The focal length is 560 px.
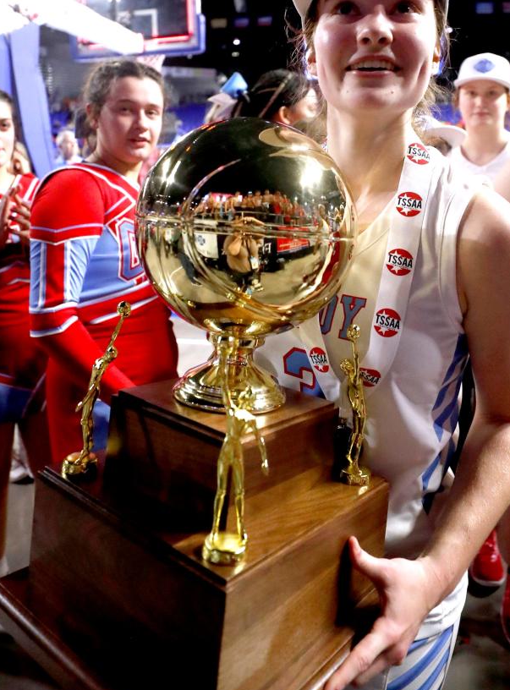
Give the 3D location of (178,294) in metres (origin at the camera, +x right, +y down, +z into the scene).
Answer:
(-0.10, -0.07, 0.72)

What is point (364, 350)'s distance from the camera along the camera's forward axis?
891mm

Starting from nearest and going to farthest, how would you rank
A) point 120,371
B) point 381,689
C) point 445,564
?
point 445,564
point 381,689
point 120,371

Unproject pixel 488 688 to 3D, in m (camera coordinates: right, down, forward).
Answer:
(0.86, 1.25, 2.18)

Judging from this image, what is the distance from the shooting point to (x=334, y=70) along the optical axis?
0.91m

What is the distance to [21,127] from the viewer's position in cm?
576

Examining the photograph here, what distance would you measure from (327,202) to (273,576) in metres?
0.45

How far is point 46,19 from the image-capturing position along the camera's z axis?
23.3ft

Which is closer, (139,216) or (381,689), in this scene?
(139,216)

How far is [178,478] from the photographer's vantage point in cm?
74

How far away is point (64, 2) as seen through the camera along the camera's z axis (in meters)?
7.57

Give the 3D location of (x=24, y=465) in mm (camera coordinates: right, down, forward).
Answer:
(-1455, 744, 3808)

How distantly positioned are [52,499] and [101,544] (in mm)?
115

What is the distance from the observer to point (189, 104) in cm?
2207

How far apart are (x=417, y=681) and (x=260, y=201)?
93 cm

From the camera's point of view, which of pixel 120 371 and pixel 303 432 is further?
pixel 120 371

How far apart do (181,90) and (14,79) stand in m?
18.1

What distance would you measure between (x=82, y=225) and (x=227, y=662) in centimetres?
130

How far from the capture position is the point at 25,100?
603 cm

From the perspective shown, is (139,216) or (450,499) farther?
(450,499)

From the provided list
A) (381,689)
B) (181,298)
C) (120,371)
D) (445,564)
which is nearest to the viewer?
(181,298)

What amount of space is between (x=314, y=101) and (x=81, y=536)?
1673 mm

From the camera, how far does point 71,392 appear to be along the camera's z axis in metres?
1.81
